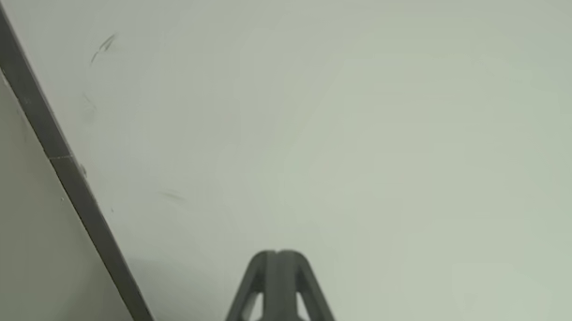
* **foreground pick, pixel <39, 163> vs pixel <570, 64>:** Pixel <570, 64>.
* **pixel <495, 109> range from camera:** 24.0in.
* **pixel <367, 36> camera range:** 24.0in.
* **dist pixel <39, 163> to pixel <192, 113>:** 12.7in.
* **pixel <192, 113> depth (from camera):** 29.8in.
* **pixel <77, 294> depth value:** 34.5in.
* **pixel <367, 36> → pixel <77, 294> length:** 28.4in.
